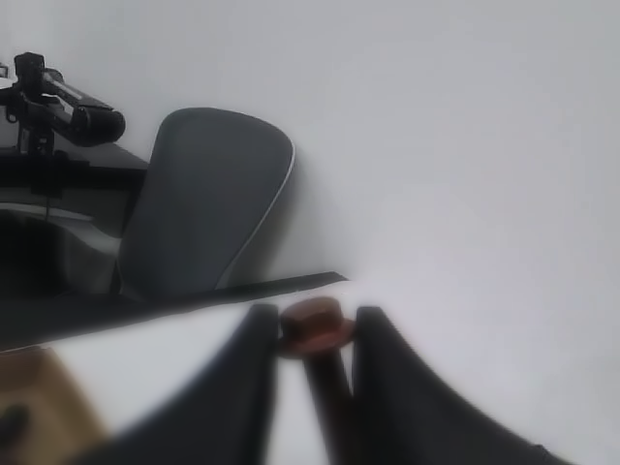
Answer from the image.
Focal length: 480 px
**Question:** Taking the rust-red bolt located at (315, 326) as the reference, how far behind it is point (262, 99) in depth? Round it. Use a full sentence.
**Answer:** Behind the rust-red bolt located at (315, 326), at a greater camera distance, sits point (262, 99), by 103 cm.

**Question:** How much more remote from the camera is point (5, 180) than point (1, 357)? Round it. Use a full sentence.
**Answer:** The depth offset of point (5, 180) relative to point (1, 357) is 73 cm.

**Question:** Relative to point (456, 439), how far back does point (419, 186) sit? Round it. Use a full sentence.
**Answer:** Depth-wise, point (419, 186) exceeds point (456, 439) by 81 cm.

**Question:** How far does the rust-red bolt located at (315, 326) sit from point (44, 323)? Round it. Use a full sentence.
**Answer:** The direct distance between point (44, 323) and the rust-red bolt located at (315, 326) works out to 59 cm.

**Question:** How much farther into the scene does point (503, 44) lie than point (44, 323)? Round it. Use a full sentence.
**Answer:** Relative to the camera, point (503, 44) is deeper than point (44, 323) by 19 cm.

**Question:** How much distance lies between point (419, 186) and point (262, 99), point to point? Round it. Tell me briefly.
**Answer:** Straight-line distance, point (419, 186) to point (262, 99): 46 cm.

